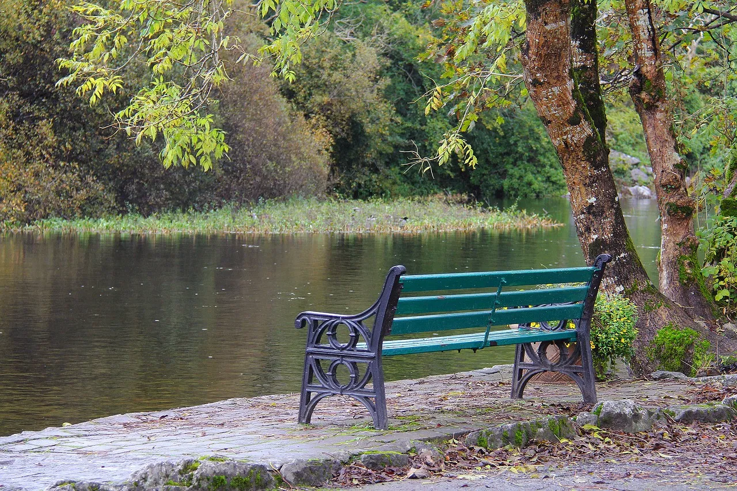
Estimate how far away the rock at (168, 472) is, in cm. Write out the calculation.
Edges: (129, 478), (196, 469)
True span ≈ 30.9 cm
Apparent span = sqrt((196 - 129)^2 + (478 - 469)^2) = 68 px
Focal length ≈ 1740 px
Distance from the camera = focal length * true span / apparent span = 1740 * 30.9 / 68 = 790.7 cm
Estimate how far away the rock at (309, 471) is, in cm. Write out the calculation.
Edges: (279, 469), (339, 469)
True span ≈ 29.6 cm
Apparent span = 339 - 279 = 60 px
Distance from the camera = focal length * true span / apparent span = 1740 * 29.6 / 60 = 858.4 cm
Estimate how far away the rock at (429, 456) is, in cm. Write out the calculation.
Edges: (418, 457), (444, 457)
True span ≈ 14.4 cm
Apparent span = 444 - 418 = 26 px
Distance from the camera = focal length * true span / apparent span = 1740 * 14.4 / 26 = 963.7 cm
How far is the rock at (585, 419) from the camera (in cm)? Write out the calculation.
Edges: (574, 419), (598, 419)
True span ≈ 14.8 cm
Apparent span = 598 - 574 = 24 px
Distance from the camera = focal length * true span / apparent span = 1740 * 14.8 / 24 = 1073.0 cm
